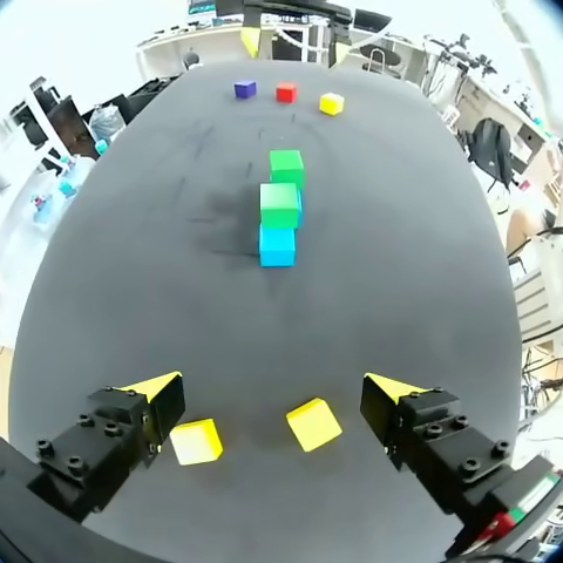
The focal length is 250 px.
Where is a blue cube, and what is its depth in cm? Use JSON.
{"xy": [275, 241], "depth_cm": 21.0}
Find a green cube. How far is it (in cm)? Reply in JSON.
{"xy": [279, 204], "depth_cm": 18.9}
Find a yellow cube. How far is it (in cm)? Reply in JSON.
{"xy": [313, 422], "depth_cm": 15.4}
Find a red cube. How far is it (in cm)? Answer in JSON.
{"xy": [285, 90], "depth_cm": 34.2}
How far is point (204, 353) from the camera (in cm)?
20.4
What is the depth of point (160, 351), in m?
0.204
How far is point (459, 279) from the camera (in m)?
0.225
